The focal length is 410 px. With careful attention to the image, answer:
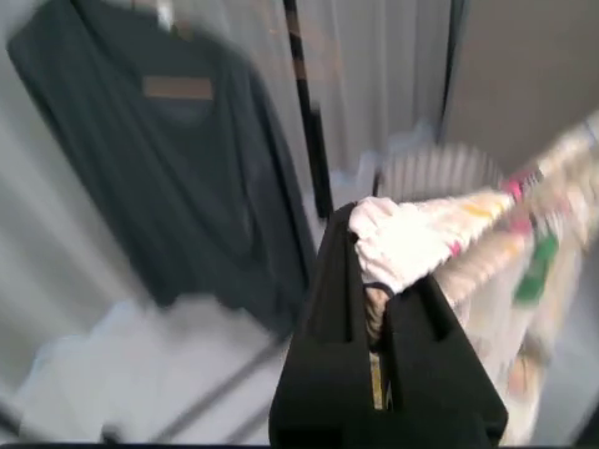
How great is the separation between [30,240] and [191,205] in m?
0.747

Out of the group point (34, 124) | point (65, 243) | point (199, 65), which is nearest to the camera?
point (199, 65)

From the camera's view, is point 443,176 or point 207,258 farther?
point 443,176

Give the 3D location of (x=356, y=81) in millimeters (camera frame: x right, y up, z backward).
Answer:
(228, 567, -1595)

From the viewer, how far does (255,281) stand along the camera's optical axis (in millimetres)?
758

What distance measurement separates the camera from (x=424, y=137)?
6.461ft

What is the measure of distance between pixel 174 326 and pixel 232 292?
68.3 cm

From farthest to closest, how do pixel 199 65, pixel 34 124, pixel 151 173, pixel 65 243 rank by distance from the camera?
1. pixel 65 243
2. pixel 34 124
3. pixel 151 173
4. pixel 199 65

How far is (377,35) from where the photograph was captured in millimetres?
1547

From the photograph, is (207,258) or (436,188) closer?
(207,258)

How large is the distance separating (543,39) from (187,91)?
51.95 inches

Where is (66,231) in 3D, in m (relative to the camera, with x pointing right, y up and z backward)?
(-0.663, -0.020, -1.199)

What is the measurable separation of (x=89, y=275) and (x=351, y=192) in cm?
104.0

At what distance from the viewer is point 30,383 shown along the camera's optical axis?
1.296 meters

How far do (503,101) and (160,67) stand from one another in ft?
4.646

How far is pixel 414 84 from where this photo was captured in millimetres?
1822

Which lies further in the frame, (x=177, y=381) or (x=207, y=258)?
(x=177, y=381)

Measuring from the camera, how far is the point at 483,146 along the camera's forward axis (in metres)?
1.679

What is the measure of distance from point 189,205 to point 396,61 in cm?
133.3

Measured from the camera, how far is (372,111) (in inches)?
68.21

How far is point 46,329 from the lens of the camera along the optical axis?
1320 millimetres

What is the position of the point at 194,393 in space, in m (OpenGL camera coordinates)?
(-0.301, -0.488, -1.181)

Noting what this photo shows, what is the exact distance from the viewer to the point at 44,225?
3.803ft
